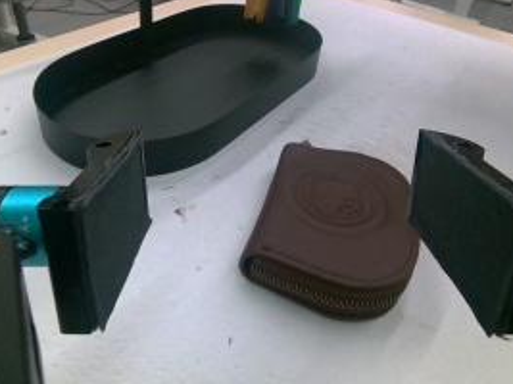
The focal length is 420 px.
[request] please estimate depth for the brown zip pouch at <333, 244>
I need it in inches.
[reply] about 8 in
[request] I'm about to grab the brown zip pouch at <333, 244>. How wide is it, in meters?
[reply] about 0.08 m
